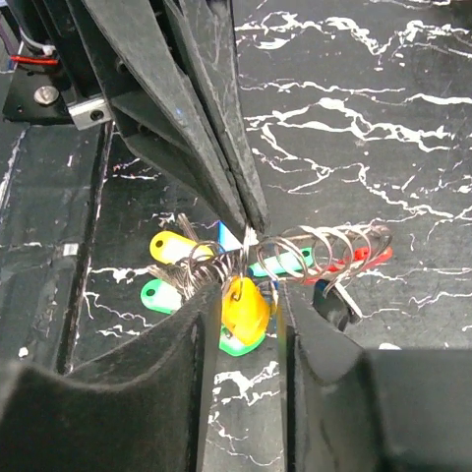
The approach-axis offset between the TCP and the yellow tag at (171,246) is 10.9 centimetres.
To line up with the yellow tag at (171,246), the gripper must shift left.
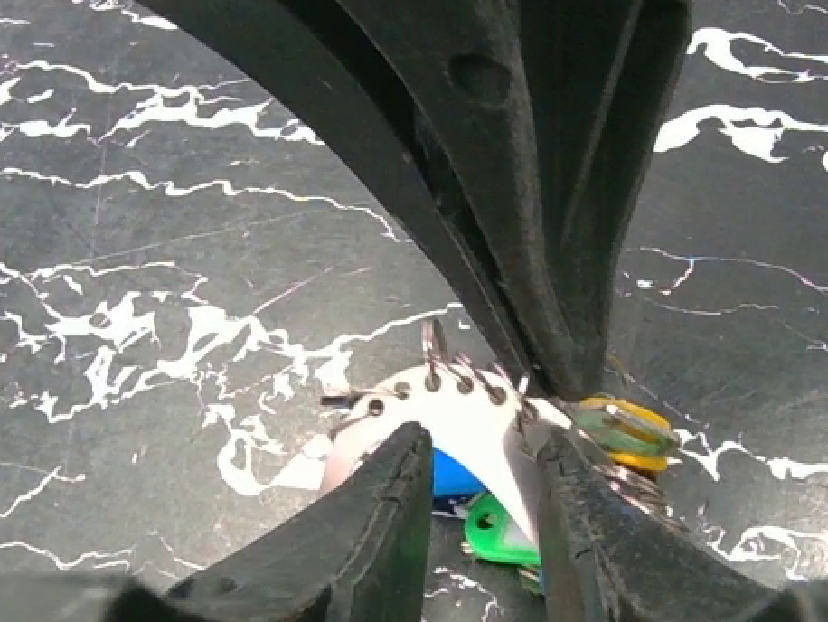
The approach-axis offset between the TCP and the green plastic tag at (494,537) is 0.9 centimetres.
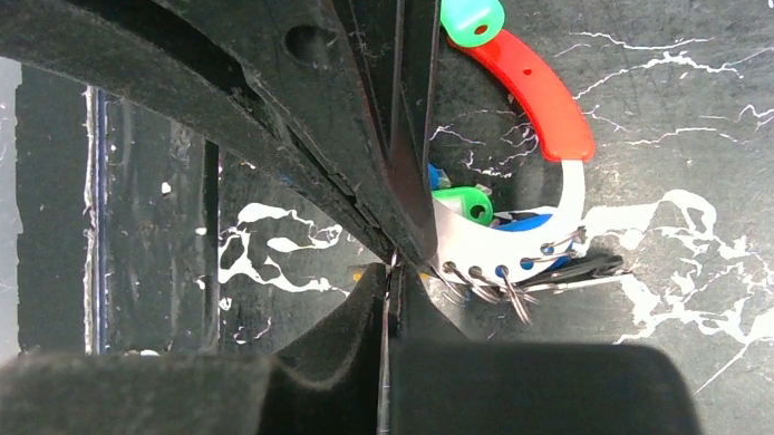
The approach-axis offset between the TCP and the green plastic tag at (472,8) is 8.4 centimetres.
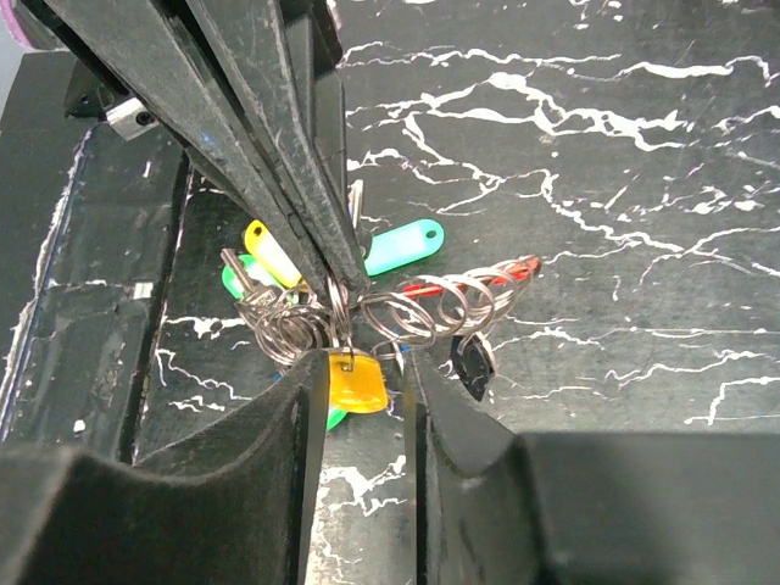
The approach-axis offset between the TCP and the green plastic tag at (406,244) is 11.3 centimetres.
